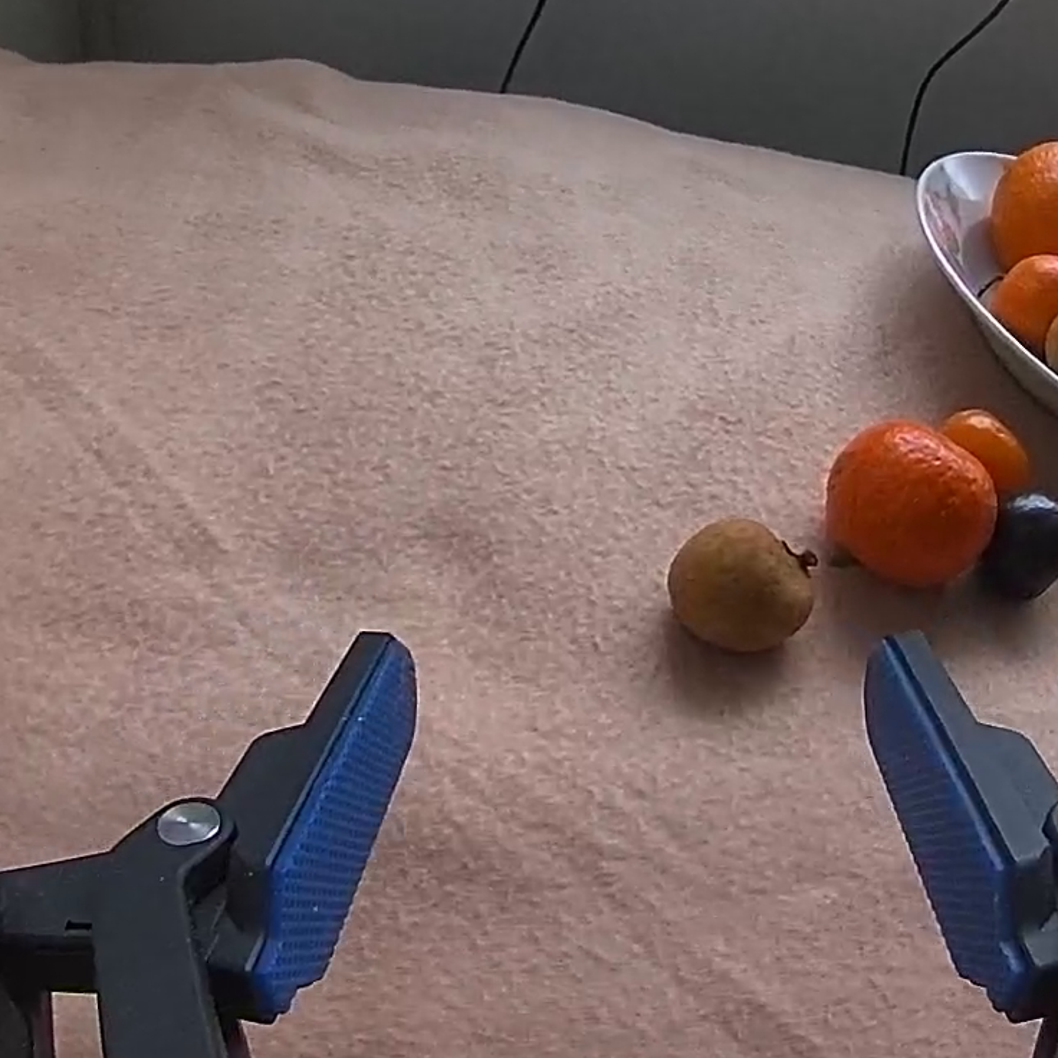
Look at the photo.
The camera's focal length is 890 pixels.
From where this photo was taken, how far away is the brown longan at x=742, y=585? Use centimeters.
16.8 cm from the camera.
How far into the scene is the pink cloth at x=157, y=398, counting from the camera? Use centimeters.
I'd say 18.8 cm.
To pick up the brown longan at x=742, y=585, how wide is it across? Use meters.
Best guess: 0.030 m.
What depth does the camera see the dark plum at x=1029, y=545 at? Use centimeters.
I'd estimate 19.6 cm.
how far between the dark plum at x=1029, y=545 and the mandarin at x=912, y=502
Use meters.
Straight line: 0.038 m.
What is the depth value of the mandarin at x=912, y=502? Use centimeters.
About 18.5 cm.
